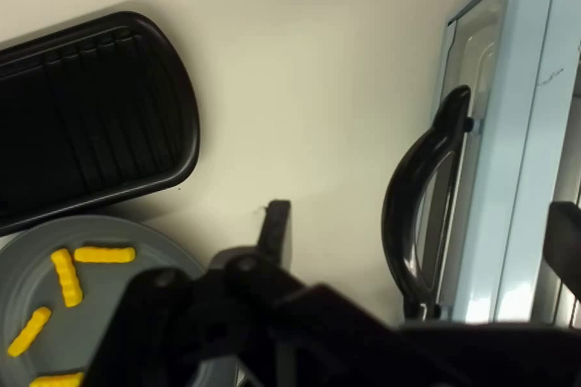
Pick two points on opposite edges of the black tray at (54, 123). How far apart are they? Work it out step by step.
Actual size ≈ 15.1 cm
Edges: (30, 41), (79, 209)
Size in the image = √((79 - 30)² + (209 - 41)²) = 175 px
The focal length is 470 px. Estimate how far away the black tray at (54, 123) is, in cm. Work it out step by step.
Depth = focal length × actual size / size in the image = 470 × 15.1 / 175 = 40.6 cm
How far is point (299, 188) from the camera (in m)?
0.436
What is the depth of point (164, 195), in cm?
44.5
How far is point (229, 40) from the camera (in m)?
0.425
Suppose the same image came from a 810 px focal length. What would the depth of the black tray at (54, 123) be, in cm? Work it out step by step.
Depth = focal length × actual size / size in the image = 810 × 15.1 / 175 = 69.9 cm
